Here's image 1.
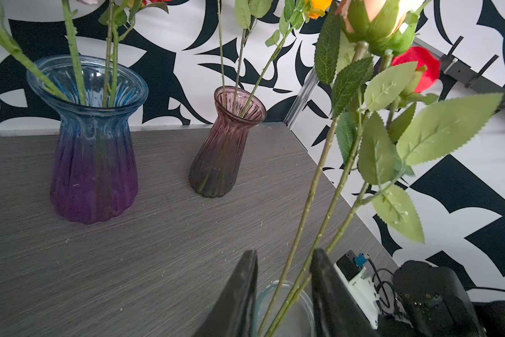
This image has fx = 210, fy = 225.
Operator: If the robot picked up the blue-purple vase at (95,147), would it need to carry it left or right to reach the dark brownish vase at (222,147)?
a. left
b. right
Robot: b
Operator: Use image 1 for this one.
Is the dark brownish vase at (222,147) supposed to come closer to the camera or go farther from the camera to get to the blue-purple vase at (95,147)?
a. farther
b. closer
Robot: b
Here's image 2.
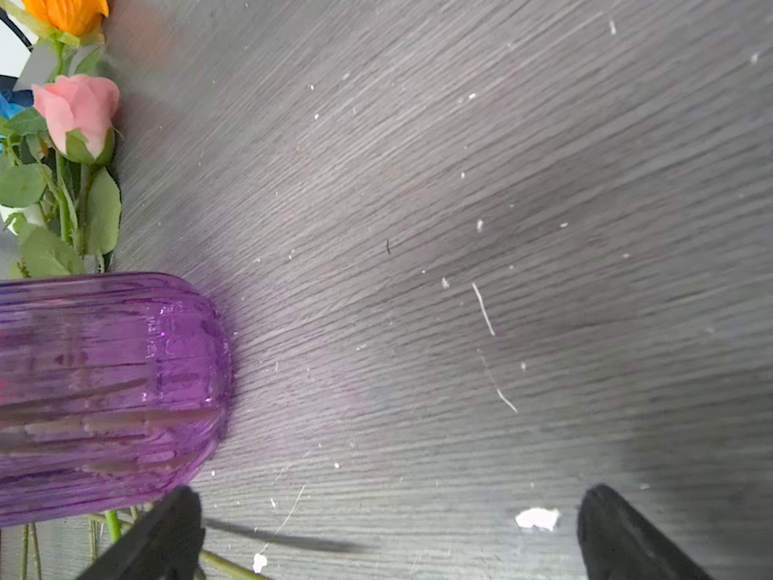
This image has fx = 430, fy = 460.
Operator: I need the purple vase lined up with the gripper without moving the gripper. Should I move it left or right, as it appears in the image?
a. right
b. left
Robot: a
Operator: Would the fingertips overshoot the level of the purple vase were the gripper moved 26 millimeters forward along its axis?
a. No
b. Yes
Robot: a
